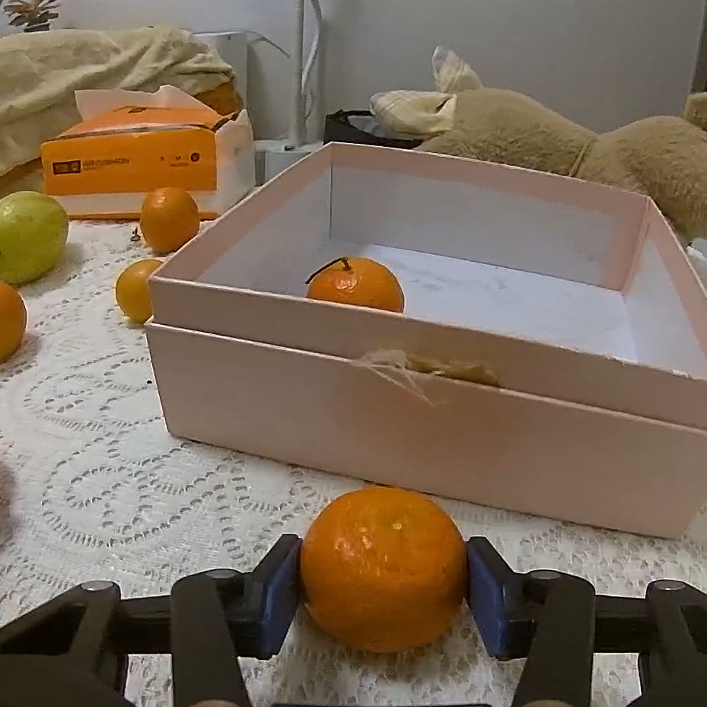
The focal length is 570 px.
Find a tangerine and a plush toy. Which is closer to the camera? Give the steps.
Tangerine: pixel (380, 558), depth ≈ 11.6 cm
Plush toy: pixel (672, 160), depth ≈ 28.6 cm
Depths: 11.6 < 28.6
Closer to the camera: tangerine
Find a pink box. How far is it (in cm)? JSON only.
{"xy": [558, 284], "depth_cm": 32.5}
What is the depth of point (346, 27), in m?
1.484
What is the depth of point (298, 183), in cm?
28.0
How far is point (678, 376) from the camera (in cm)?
14.5
